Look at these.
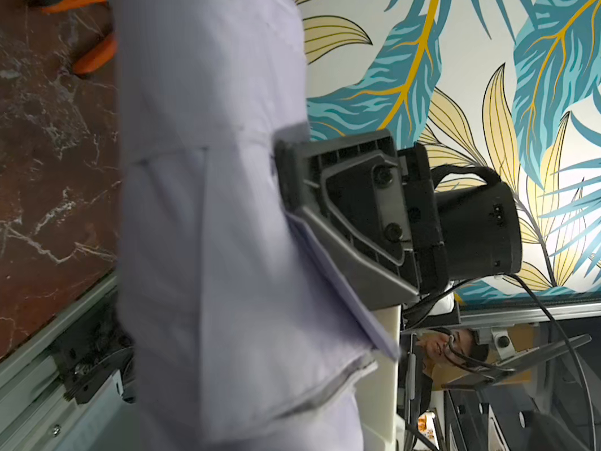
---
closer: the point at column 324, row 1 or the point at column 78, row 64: The point at column 78, row 64.
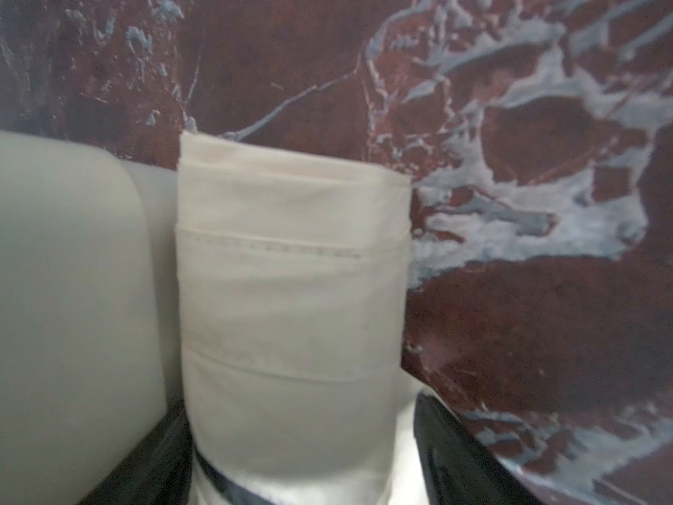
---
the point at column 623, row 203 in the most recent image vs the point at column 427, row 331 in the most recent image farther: The point at column 427, row 331 in the most recent image.
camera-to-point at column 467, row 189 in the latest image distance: 8.5 cm.
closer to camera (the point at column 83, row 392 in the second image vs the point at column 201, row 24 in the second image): The point at column 83, row 392 in the second image.
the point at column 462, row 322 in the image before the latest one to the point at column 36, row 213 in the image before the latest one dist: 72.4 cm.
